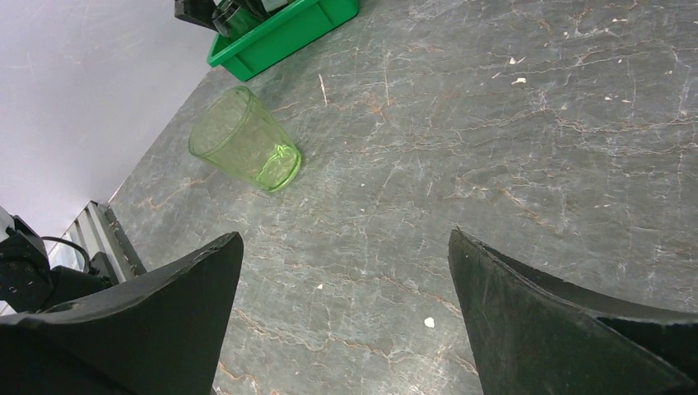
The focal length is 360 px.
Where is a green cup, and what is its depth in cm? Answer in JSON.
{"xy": [240, 141], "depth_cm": 32.0}
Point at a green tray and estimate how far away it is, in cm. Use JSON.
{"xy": [311, 16], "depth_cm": 47.2}
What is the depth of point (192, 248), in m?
0.42
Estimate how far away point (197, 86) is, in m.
0.69
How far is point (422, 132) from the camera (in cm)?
31.5
